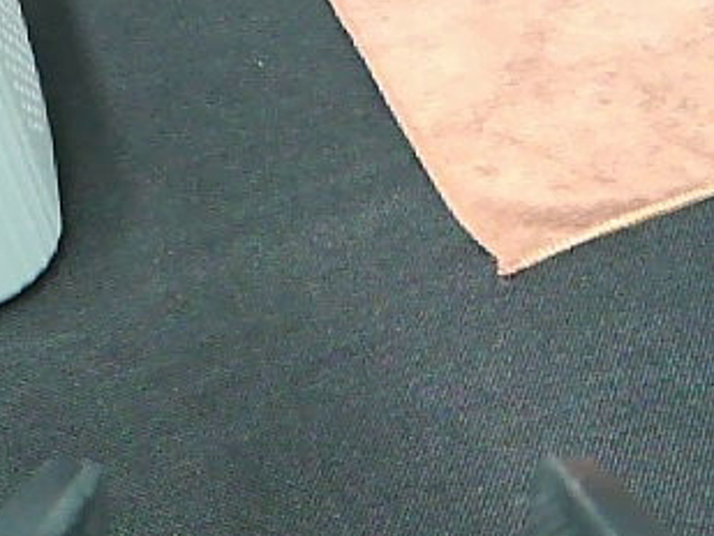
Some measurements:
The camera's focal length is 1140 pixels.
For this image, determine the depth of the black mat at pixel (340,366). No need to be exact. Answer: 43 cm
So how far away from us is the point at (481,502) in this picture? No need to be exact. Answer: 39 cm
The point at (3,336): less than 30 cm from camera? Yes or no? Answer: no
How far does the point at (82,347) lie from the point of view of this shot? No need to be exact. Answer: 44 cm
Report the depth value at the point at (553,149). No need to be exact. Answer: 49 cm
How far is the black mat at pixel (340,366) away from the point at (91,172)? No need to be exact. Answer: 16 cm
